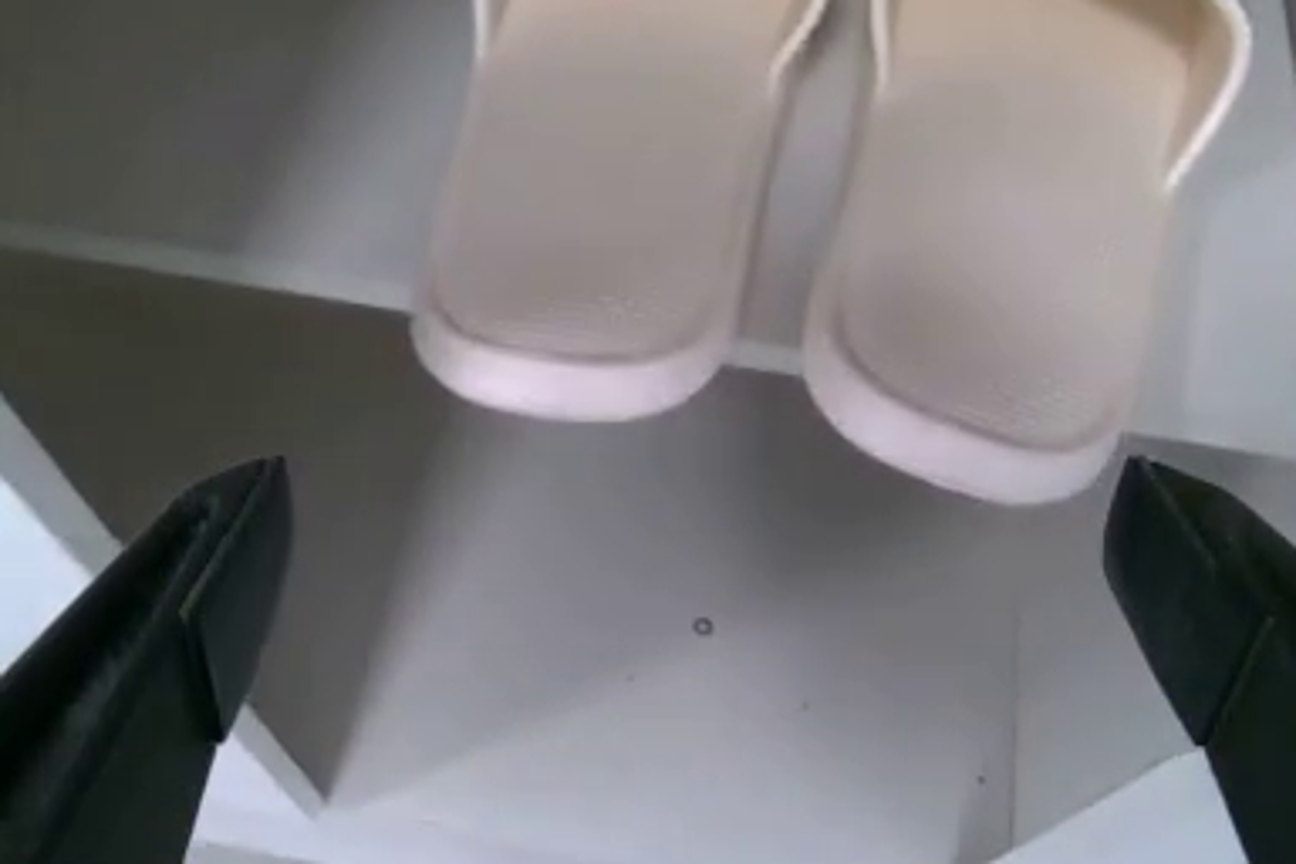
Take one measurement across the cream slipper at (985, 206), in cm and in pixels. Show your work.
Physical size ≈ 7.1 cm
Edges: (851, 180), (1162, 241)
Size in the image = √((1162 - 851)² + (241 - 180)²) = 317 px
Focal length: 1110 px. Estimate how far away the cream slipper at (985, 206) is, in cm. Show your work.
Depth = focal length · physical size / size in the image = 1110 · 7.1 / 317 = 24.9 cm
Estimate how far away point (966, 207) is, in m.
0.244
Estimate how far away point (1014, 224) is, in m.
0.243
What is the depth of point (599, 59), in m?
0.263
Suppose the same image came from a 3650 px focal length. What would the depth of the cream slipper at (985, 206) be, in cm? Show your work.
Depth = focal length · physical size / size in the image = 3650 · 7.1 / 317 = 81.8 cm
